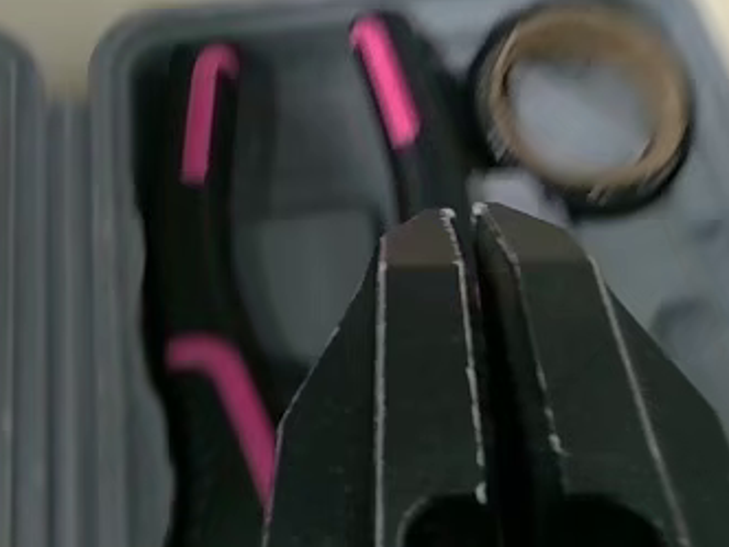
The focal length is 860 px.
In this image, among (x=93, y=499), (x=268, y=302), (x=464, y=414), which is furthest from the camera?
(x=268, y=302)

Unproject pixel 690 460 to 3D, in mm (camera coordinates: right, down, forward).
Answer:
(23, 13, 62)

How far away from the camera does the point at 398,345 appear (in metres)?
0.07

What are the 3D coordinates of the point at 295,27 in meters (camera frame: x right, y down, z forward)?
(-0.014, -0.048, 0.165)

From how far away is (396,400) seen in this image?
0.06 metres

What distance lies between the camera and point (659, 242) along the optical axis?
0.518 ft

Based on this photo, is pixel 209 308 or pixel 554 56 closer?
pixel 209 308

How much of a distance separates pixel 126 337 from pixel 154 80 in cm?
5.1

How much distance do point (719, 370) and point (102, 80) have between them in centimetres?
12.2

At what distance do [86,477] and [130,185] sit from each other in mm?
50

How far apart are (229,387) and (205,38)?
0.221 feet

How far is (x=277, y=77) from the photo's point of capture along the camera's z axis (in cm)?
16.9

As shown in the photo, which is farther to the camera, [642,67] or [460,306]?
[642,67]

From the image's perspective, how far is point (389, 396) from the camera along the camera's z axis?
64mm

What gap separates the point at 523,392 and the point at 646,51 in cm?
12.2

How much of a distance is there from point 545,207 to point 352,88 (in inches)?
1.78

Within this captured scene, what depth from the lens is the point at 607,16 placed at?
0.546 ft

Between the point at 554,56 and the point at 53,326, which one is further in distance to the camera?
the point at 554,56

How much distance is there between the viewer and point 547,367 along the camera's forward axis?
0.215 feet

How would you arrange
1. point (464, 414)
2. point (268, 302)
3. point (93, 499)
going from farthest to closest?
point (268, 302)
point (93, 499)
point (464, 414)

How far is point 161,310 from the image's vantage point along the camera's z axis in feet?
0.47

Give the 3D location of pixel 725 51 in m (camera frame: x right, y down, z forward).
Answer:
(0.078, -0.048, 0.181)

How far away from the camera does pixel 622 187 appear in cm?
15.9
